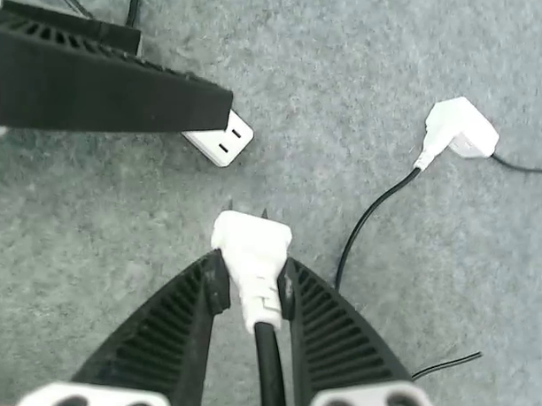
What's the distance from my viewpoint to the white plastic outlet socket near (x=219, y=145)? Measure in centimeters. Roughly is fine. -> Roughly 24 cm.
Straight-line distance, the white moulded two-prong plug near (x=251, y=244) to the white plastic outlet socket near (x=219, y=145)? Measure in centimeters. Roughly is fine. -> Roughly 14 cm.
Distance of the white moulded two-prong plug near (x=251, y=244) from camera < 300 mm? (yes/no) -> Yes.
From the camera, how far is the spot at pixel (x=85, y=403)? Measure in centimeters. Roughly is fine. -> Roughly 7 cm.
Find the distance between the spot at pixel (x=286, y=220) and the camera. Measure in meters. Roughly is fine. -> Roughly 0.28 m.
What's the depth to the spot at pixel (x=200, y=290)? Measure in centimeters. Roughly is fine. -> Roughly 11 cm.
